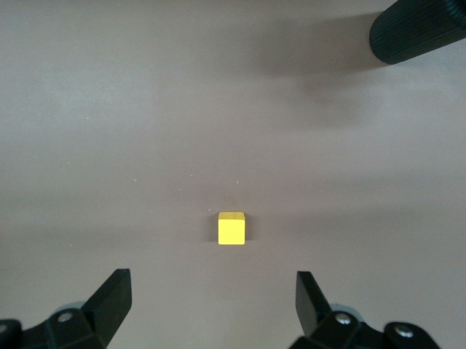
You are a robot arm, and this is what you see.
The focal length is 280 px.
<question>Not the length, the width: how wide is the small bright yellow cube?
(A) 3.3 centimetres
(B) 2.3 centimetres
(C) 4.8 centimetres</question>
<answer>C</answer>
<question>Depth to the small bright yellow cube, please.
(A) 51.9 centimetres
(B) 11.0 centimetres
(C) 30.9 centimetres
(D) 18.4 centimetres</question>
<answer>A</answer>
